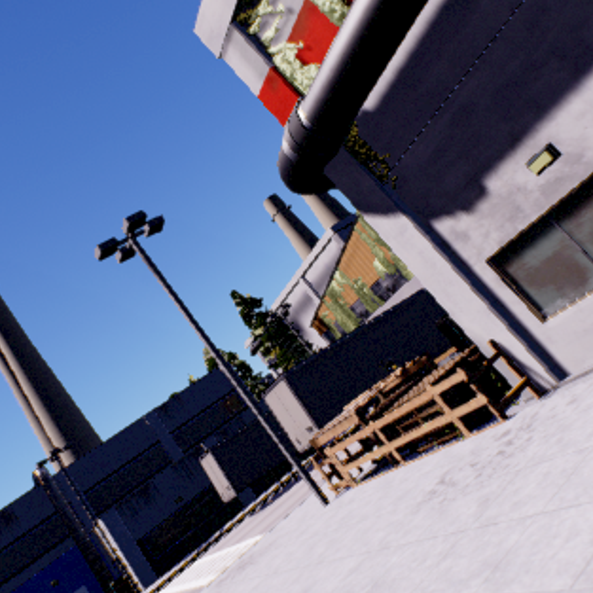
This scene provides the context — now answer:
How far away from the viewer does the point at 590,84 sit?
9.05m

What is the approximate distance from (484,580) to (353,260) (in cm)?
3580

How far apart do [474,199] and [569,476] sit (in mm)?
5630

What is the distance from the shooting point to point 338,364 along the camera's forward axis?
988 inches

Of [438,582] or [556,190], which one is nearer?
[438,582]

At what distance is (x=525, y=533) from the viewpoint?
6521 mm

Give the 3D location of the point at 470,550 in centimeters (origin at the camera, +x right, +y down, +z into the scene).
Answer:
(186, 276, 710)

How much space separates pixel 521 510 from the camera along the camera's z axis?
714cm

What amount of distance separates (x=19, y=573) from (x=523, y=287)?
42.0 metres

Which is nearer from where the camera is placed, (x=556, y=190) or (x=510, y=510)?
(x=510, y=510)

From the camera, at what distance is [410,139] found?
11663 mm

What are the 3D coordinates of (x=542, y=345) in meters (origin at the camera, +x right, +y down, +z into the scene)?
(4.44, 0.86, 11.85)

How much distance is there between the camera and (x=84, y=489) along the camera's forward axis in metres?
44.7

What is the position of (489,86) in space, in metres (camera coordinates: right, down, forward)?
(3.07, -3.44, 10.09)

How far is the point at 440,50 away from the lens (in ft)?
34.0

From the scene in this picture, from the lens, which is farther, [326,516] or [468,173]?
[326,516]

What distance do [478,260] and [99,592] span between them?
1612 inches

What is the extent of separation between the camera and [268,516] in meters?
28.4

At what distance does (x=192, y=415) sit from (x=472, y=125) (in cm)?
4339

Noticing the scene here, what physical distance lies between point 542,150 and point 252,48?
21.8ft

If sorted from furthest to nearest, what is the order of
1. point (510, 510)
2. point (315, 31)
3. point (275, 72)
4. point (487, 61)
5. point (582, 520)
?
point (275, 72) > point (315, 31) > point (487, 61) > point (510, 510) > point (582, 520)

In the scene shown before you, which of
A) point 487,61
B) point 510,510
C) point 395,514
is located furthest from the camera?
point 395,514

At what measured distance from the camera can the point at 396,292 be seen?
3974 centimetres
